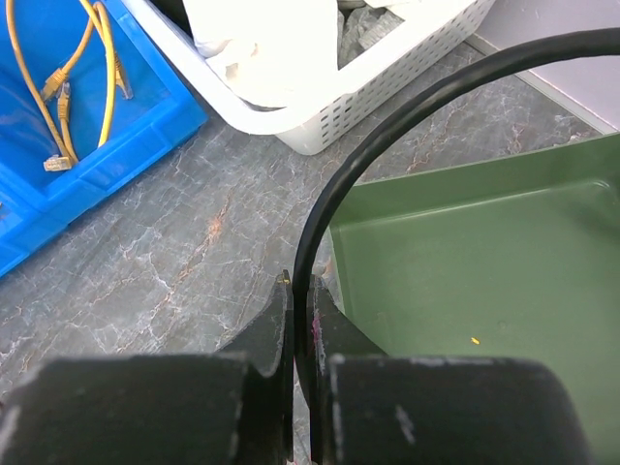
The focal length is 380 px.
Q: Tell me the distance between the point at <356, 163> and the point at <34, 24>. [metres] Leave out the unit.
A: 0.44
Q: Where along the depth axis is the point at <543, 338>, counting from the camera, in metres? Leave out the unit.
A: 0.24
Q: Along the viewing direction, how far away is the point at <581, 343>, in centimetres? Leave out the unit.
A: 23
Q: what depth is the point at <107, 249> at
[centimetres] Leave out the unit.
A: 33
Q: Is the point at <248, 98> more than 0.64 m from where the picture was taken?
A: no
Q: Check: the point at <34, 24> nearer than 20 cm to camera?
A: no
